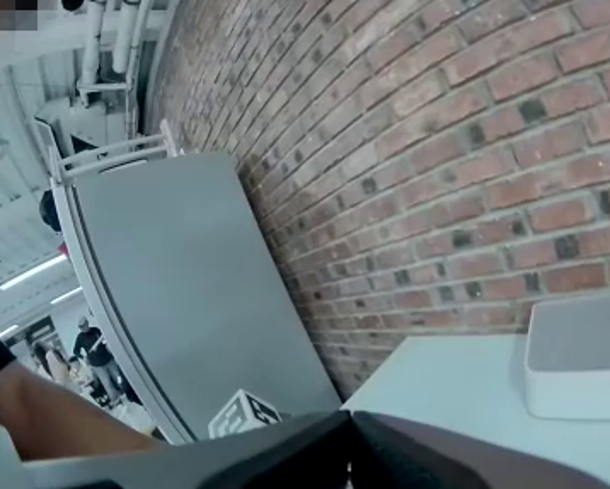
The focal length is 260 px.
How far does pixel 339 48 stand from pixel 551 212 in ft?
1.838

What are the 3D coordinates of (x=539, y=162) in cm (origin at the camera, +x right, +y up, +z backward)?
(36.8, 15.0, -30.9)

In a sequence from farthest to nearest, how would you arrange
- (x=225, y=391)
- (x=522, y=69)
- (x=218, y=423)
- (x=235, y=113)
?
1. (x=235, y=113)
2. (x=225, y=391)
3. (x=522, y=69)
4. (x=218, y=423)

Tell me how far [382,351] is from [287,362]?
328 millimetres

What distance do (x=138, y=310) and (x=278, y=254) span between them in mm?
511

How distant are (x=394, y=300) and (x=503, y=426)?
1.355 feet

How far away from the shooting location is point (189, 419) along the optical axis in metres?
0.606

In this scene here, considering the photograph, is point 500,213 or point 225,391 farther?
point 225,391

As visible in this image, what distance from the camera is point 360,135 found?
0.566m

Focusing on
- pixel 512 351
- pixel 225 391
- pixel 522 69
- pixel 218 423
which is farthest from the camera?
pixel 225 391

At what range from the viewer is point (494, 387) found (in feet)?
0.998

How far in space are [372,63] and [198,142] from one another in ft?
3.302

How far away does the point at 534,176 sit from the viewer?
321 millimetres

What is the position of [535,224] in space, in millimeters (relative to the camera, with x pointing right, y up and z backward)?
(389, 50, -335)

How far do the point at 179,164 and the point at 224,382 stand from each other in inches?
26.61

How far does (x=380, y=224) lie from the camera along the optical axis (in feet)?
1.948

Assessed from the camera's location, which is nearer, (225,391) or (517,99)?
(517,99)

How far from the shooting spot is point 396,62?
17.70 inches

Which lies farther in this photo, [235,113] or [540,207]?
[235,113]

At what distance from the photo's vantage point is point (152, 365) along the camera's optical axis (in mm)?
605

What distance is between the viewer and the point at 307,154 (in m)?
0.711

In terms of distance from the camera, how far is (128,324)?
0.605 metres

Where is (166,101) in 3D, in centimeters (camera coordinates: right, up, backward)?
(-87.4, 89.1, -148.3)
